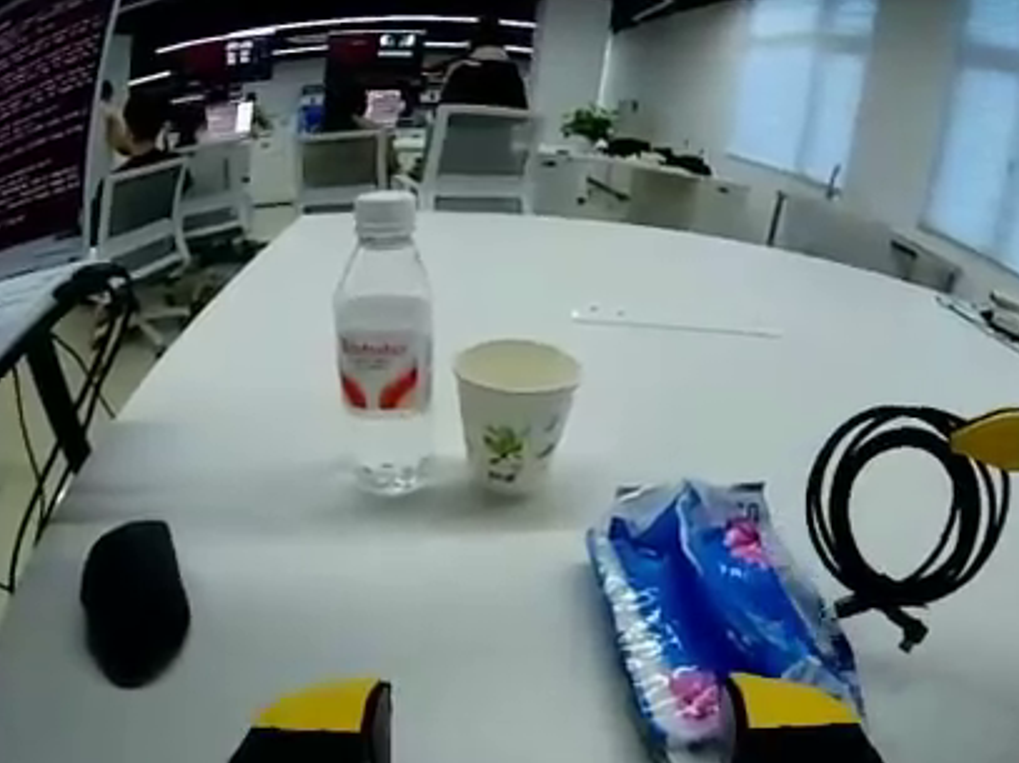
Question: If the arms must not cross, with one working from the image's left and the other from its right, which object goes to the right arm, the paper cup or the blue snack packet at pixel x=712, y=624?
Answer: the blue snack packet

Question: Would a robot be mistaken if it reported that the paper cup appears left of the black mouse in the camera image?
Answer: yes

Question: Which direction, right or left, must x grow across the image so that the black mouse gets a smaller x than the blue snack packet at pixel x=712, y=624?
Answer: right

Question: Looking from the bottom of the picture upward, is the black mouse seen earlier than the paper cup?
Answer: yes

